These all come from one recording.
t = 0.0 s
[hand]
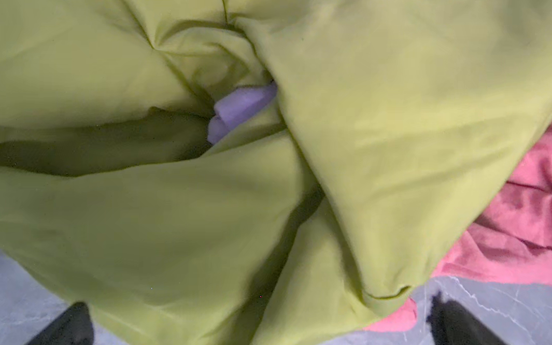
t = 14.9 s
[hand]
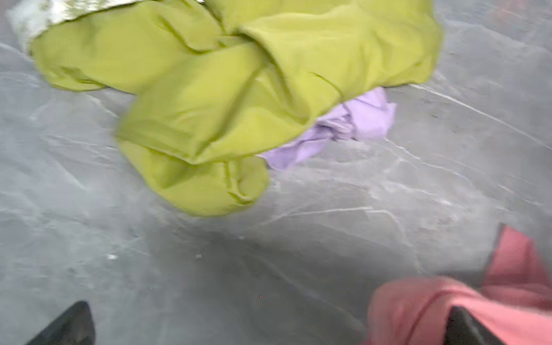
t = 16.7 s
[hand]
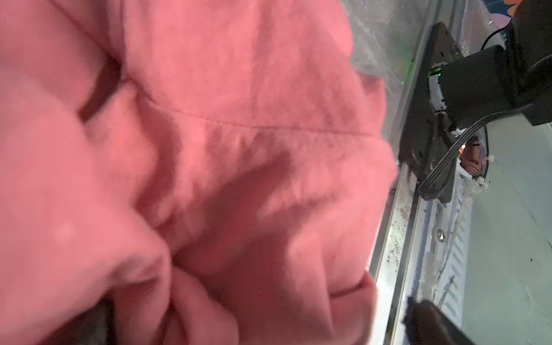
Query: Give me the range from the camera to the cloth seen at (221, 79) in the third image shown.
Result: ~10.0 centimeters.
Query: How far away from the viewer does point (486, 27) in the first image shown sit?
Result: ~16.0 centimeters.
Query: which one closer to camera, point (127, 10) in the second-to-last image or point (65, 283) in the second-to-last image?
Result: Point (65, 283) in the second-to-last image.
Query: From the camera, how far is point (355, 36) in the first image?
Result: ~14.2 centimeters.
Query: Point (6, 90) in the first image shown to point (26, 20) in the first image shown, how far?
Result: ~2.9 centimeters.
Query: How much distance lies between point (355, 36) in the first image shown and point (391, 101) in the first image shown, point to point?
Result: ~3.1 centimeters.
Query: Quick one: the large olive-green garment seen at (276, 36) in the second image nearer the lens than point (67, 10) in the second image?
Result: Yep.
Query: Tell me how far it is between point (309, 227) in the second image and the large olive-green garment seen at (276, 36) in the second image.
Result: ~16.4 centimeters.
